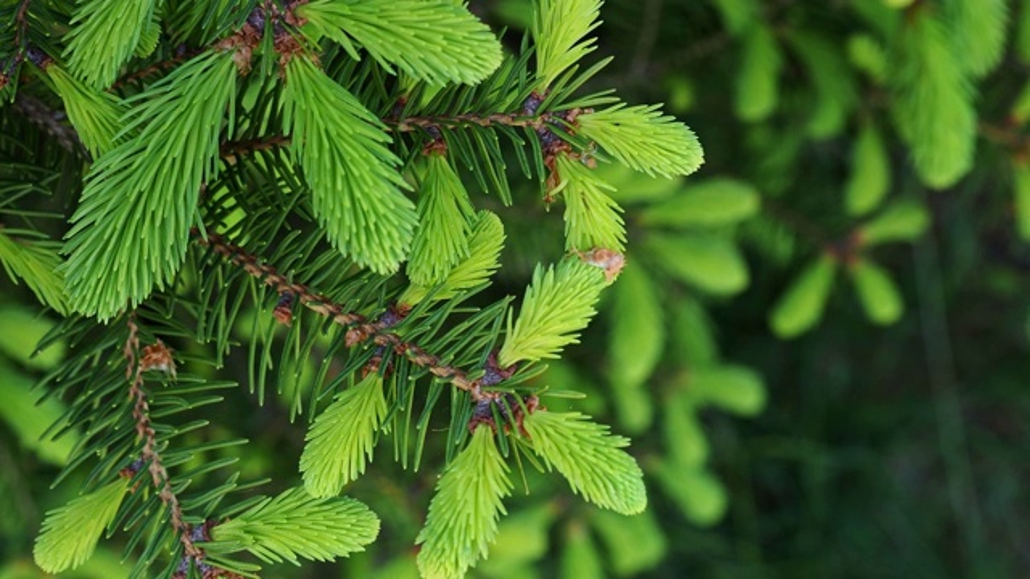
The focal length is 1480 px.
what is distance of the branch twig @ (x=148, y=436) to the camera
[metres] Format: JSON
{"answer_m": 0.343}

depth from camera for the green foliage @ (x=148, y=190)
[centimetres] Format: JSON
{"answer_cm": 31.0}

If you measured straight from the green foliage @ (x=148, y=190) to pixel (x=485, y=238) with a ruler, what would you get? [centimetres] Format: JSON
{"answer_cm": 7.7}

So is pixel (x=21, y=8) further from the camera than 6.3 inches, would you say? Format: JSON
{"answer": true}

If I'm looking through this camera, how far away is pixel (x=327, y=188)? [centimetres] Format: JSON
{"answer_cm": 30.7}

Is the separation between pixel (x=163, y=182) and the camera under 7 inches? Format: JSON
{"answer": false}

